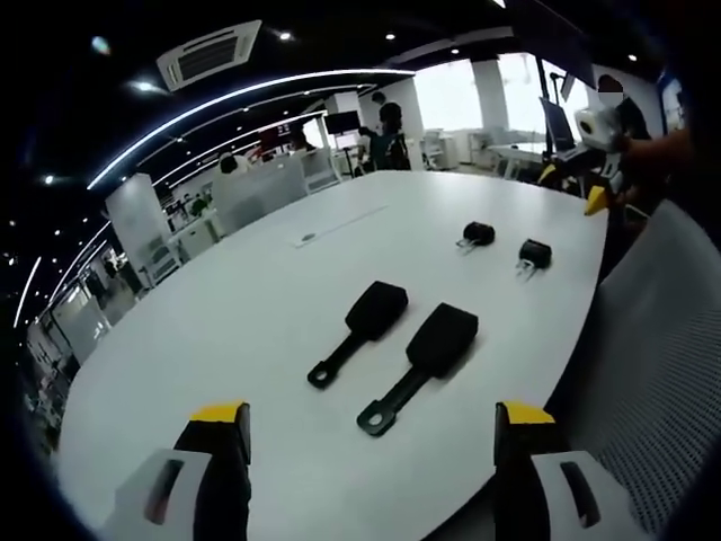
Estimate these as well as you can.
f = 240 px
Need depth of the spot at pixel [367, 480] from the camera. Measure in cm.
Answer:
~15.8 cm.
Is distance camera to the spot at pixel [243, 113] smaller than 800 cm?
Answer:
Yes.
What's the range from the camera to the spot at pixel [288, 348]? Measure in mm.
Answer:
~309 mm.
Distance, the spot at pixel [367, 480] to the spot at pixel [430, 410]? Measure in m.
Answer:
~0.089 m.
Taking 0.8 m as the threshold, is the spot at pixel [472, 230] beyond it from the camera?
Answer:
No.
